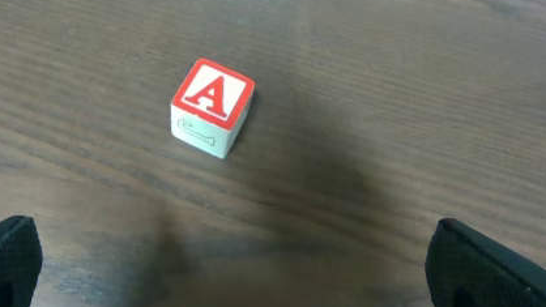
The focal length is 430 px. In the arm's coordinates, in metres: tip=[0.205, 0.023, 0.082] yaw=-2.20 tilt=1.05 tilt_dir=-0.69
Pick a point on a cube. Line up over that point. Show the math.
Cube: at (210, 102)
Spot straight below the gripper: (202, 299)
Offset right in the picture ≈ -0.001 m
Offset up in the picture ≈ 0.075 m
Picture right, in the arm's axes = (cos(yaw), sin(yaw)) = (cos(-2.20), sin(-2.20)) = (-0.589, -0.808)
Picture up, in the arm's axes = (-sin(yaw), cos(yaw)) = (0.808, -0.589)
Move = offset right × picture right + offset up × picture up = -0.001 × (-0.589, -0.808) + 0.075 × (0.808, -0.589) = (0.061, -0.043) m
Target = tip + move = (0.205, 0.023) + (0.061, -0.043) = (0.266, -0.020) m
Distance to move = √(0.061² + (-0.043)²) = 0.075 m
Lined up before moving (within 0.02 m)? 0.075 ≥ 0.02, so no
